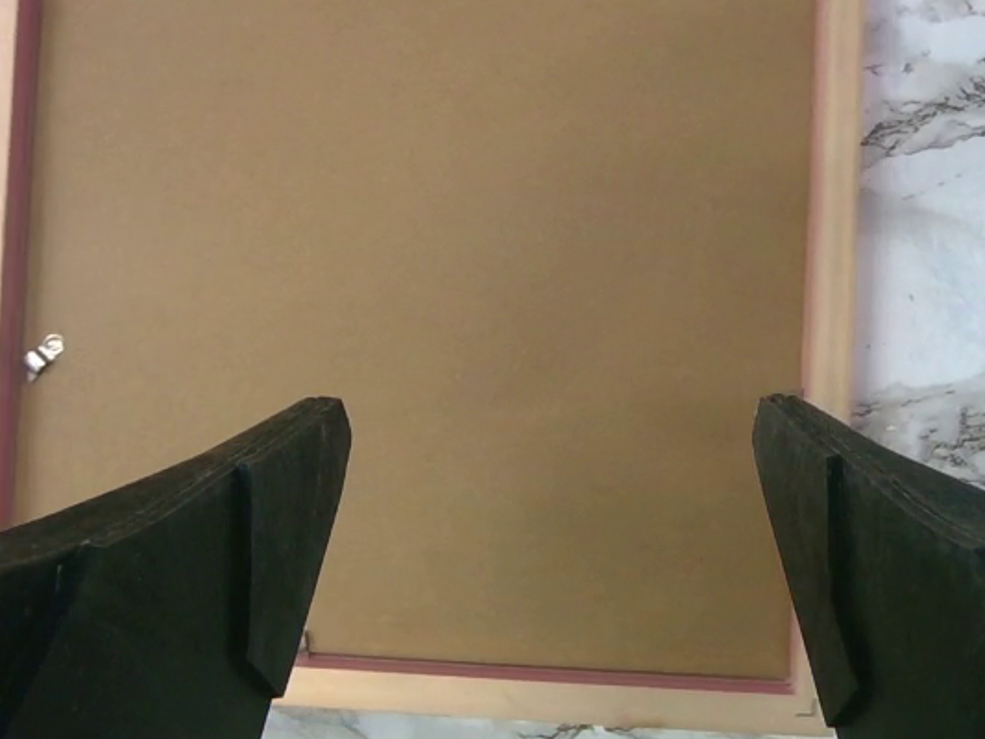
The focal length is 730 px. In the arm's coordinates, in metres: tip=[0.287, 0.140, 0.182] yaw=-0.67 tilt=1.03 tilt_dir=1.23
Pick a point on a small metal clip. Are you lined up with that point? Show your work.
Small metal clip: pixel (47, 351)
Going straight down, the gripper lands at: (736, 394)
Error right in the picture ≈ -0.283 m
Error up in the picture ≈ 0.019 m
Picture right, in the arm's axes = (cos(yaw), sin(yaw)) = (cos(-0.67), sin(-0.67)) = (0.784, -0.621)
Picture up, in the arm's axes = (-sin(yaw), cos(yaw)) = (0.621, 0.784)
Move = error right · picture right + error up · picture up = -0.283 · (0.784, -0.621) + 0.019 · (0.621, 0.784) = (-0.210, 0.191) m
Goal = tip + move = (0.287, 0.140) + (-0.210, 0.191) = (0.077, 0.331) m
Distance to move = √((-0.210)² + 0.191²) = 0.284 m
Lined up (within 0.02 m)? 0.284 ≥ 0.02, so no
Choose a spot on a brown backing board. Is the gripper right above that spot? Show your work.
Brown backing board: pixel (437, 148)
Going straight down, the gripper lands at: (736, 394)
Error right in the picture ≈ -0.109 m
Error up in the picture ≈ 0.100 m
Picture right, in the arm's axes = (cos(yaw), sin(yaw)) = (cos(-0.67), sin(-0.67)) = (0.784, -0.621)
Picture up, in the arm's axes = (-sin(yaw), cos(yaw)) = (0.621, 0.784)
Move = error right · picture right + error up · picture up = -0.109 · (0.784, -0.621) + 0.100 · (0.621, 0.784) = (-0.023, 0.146) m
Goal = tip + move = (0.287, 0.140) + (-0.023, 0.146) = (0.264, 0.286) m
Distance to move = √((-0.023)² + 0.146²) = 0.148 m
Lined up (within 0.02 m)? 0.148 ≥ 0.02, so no
